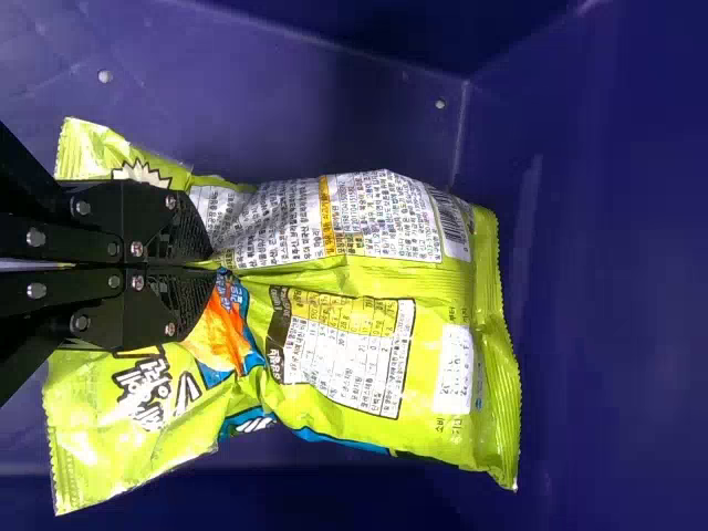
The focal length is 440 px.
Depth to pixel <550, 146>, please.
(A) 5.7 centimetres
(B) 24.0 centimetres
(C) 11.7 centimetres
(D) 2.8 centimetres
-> B
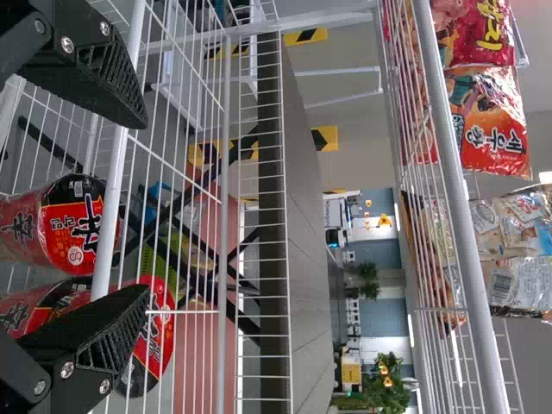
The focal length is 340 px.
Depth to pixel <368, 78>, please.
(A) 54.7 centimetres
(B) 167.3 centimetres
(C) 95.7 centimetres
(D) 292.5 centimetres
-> B
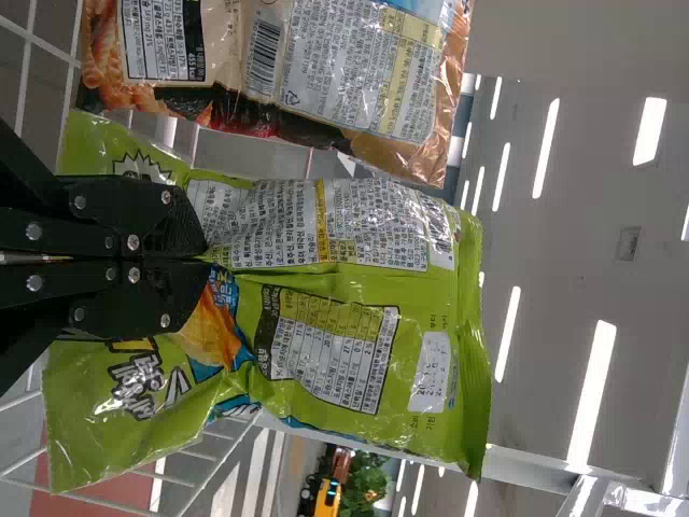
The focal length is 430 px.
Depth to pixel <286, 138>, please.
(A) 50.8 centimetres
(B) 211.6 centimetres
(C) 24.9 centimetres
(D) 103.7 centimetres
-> C
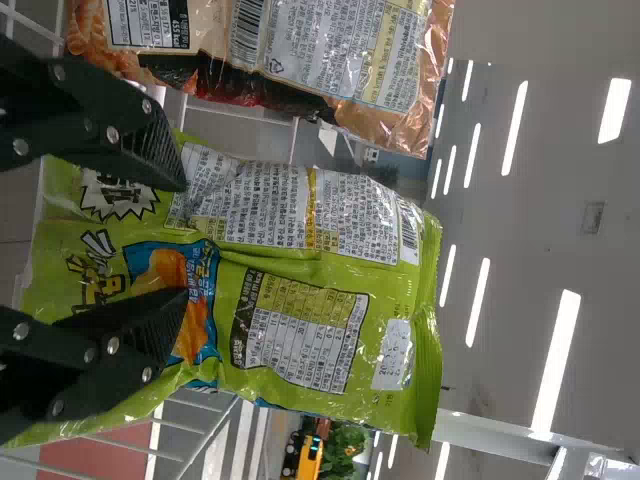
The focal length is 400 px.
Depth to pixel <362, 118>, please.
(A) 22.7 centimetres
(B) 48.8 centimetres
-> A
